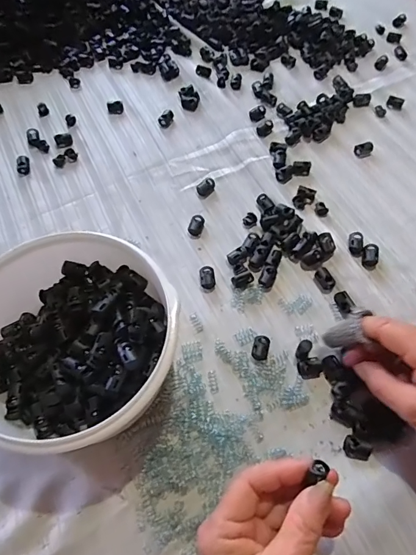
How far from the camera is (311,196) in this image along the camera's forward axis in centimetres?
43.2

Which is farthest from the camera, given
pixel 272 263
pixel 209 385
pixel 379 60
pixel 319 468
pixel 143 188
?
pixel 379 60

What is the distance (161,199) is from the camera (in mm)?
440

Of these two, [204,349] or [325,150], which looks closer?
[204,349]

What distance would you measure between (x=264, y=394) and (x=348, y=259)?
156mm

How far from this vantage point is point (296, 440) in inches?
12.77

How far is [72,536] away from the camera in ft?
0.965

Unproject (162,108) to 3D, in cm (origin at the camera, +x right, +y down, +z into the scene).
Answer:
(-5.7, -21.1, 51.1)

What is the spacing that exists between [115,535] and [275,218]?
305mm

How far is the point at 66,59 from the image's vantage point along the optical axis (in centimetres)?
54.3

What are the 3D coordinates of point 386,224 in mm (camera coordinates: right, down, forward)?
(182, -54, 417)

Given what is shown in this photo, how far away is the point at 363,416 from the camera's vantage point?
0.328 metres

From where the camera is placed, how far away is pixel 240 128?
48.5cm

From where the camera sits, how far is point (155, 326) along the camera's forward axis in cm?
30.8

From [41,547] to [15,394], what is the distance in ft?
0.359

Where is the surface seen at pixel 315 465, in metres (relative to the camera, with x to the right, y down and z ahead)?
(0.067, 0.118, 0.256)

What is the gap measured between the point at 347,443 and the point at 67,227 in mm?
330

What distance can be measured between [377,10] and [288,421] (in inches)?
24.32

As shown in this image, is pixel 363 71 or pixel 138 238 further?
pixel 363 71

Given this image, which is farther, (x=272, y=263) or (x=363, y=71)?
(x=363, y=71)

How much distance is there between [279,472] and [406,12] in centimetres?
67.0

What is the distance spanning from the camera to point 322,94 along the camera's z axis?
19.87 inches

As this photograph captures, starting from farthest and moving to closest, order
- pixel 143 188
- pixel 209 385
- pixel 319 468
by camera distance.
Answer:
pixel 143 188
pixel 209 385
pixel 319 468
